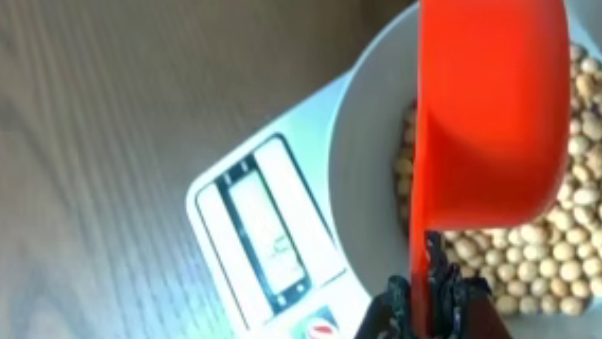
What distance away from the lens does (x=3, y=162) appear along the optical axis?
40.4 cm

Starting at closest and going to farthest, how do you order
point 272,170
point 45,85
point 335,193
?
point 335,193 < point 272,170 < point 45,85

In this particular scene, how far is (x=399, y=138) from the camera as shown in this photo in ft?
0.800

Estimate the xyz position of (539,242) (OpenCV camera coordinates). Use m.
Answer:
(0.079, 0.024, 0.221)

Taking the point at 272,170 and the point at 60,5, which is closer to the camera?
the point at 272,170

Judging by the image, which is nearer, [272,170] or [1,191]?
[272,170]

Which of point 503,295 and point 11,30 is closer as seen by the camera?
point 503,295

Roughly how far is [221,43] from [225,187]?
7.9cm

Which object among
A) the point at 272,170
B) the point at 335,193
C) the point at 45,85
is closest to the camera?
the point at 335,193

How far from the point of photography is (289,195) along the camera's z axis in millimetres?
298

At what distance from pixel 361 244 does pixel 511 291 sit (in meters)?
0.053

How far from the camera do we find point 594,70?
0.217 metres

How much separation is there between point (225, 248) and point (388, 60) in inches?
5.07

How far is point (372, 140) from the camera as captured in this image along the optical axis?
0.771ft

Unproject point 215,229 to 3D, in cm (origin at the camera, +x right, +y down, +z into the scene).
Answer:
(-3.6, 2.6, 31.8)

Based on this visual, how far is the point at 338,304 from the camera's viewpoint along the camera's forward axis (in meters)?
0.283

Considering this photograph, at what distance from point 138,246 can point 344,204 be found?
161 millimetres

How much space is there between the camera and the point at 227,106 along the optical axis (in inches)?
13.53

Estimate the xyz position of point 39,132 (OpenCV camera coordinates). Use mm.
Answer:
(-138, -21, 395)

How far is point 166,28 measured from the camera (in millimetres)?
367

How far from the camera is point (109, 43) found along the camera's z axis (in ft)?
1.254

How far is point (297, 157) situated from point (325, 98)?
2.8 cm

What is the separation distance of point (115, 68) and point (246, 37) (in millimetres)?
79
